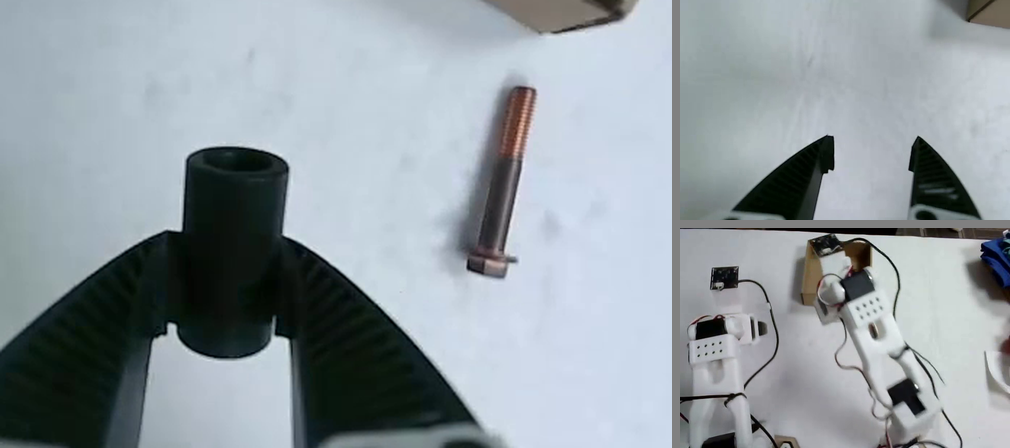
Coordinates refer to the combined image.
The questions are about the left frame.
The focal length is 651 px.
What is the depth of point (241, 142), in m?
0.26
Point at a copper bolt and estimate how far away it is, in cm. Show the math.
Location: (498, 180)
Edges: (488, 276), (532, 86)
Span in pixels = √((532 - 488)² + (276 - 86)²) = 195 px
True span ≈ 7.3 cm
Distance from the camera = focal length × true span / span in pixels = 651 × 7.3 / 195 = 24.4 cm
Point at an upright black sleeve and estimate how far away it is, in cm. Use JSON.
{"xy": [233, 224], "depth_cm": 12.4}
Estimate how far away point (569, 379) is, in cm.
26.5
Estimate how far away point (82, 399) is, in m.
0.09
